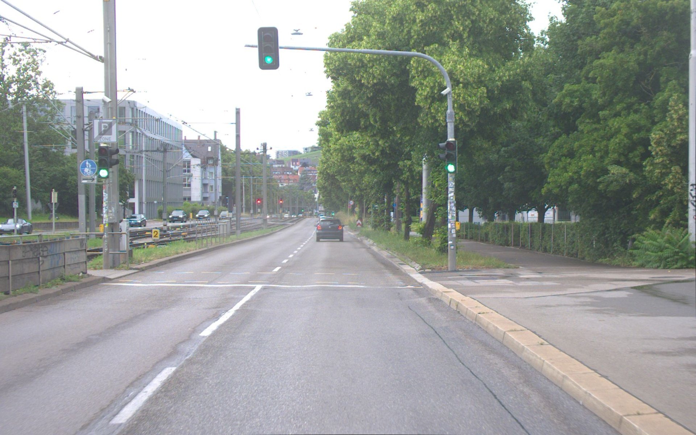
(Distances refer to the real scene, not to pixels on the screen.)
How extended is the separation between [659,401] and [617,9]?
2867 centimetres

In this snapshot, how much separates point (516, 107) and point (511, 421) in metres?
27.9

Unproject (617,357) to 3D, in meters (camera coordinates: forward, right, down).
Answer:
(11.53, 2.52, 1.33)

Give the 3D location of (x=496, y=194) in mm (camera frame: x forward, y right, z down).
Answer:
(59601, 7214, -908)

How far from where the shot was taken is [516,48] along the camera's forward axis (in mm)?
39499

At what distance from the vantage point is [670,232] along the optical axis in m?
29.3

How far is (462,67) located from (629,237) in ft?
21.3

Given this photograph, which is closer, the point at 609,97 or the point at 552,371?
the point at 552,371

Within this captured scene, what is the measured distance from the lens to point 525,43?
3882cm

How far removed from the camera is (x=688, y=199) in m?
29.8

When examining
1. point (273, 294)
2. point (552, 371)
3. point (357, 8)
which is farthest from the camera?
point (357, 8)

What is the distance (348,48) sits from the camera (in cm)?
3753

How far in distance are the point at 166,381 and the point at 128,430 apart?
2349 millimetres

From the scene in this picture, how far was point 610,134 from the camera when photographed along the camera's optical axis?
3236 cm

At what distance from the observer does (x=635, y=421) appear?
8150mm

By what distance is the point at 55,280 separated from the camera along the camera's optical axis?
2273 centimetres

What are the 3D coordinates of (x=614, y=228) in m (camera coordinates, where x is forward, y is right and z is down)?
(36.22, 7.84, 0.46)

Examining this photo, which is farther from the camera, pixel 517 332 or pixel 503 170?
pixel 503 170

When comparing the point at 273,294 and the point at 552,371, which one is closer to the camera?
the point at 552,371

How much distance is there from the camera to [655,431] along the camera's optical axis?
780cm

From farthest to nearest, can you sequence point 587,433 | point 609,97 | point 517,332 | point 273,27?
point 609,97 > point 273,27 > point 517,332 > point 587,433

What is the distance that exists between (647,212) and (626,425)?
949 inches

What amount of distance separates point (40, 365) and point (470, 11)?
26.4 m
